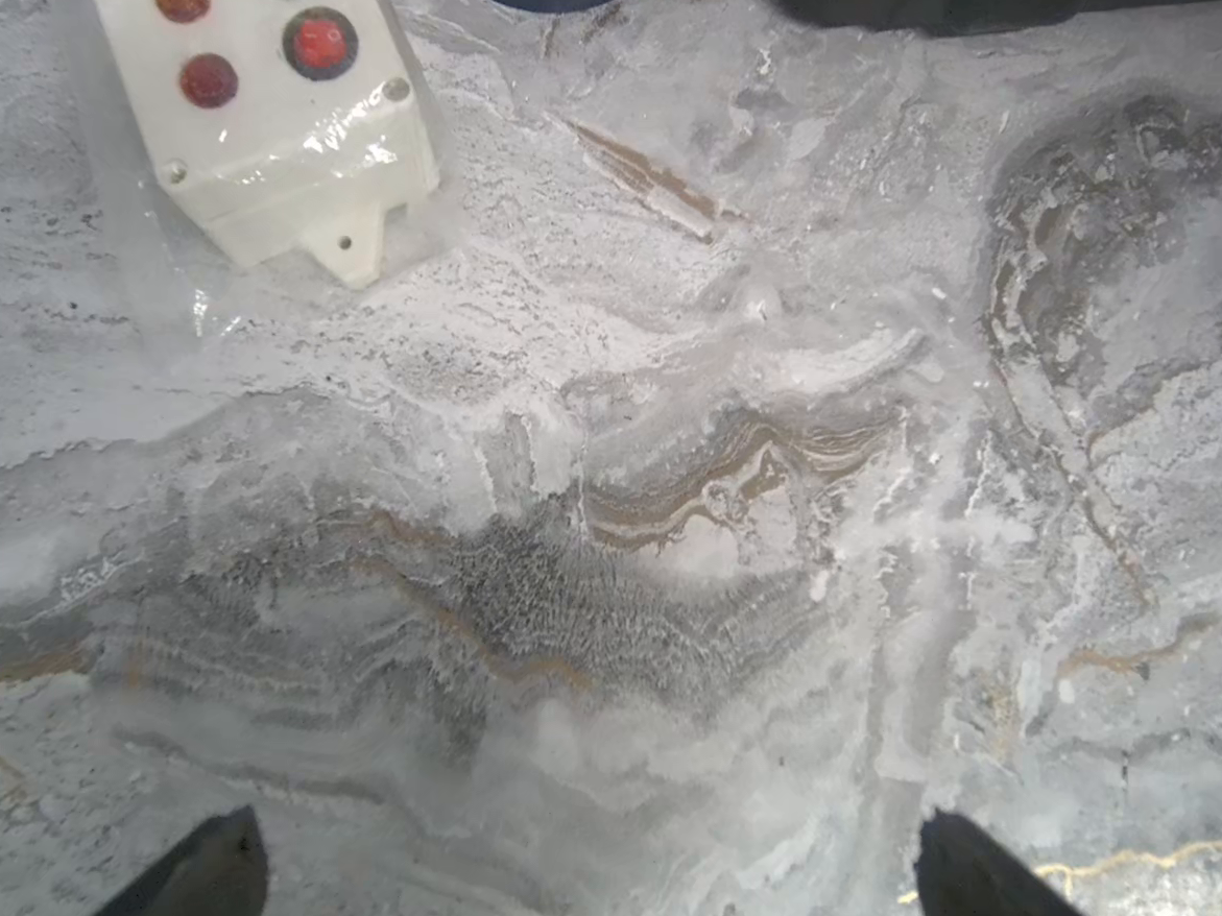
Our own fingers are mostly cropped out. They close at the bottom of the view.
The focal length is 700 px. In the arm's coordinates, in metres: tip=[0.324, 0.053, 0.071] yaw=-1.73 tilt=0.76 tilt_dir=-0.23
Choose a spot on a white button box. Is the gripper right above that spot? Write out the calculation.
White button box: at (253, 66)
Spot straight below the gripper: (572, 792)
Error right in the picture ≈ -0.071 m
Error up in the picture ≈ 0.142 m
Picture right, in the arm's axes = (cos(yaw), sin(yaw)) = (cos(-1.73), sin(-1.73)) = (-0.159, -0.987)
Picture up, in the arm's axes = (-sin(yaw), cos(yaw)) = (0.987, -0.159)
Move = error right × picture right + error up × picture up = -0.071 × (-0.159, -0.987) + 0.142 × (0.987, -0.159) = (0.151, 0.047) m
Goal = tip + move = (0.324, 0.053) + (0.151, 0.047) = (0.475, 0.100) m
Distance to move = √(0.151² + 0.047²) = 0.158 m
Lined up (within 0.02 m)? 0.158 ≥ 0.02, so no
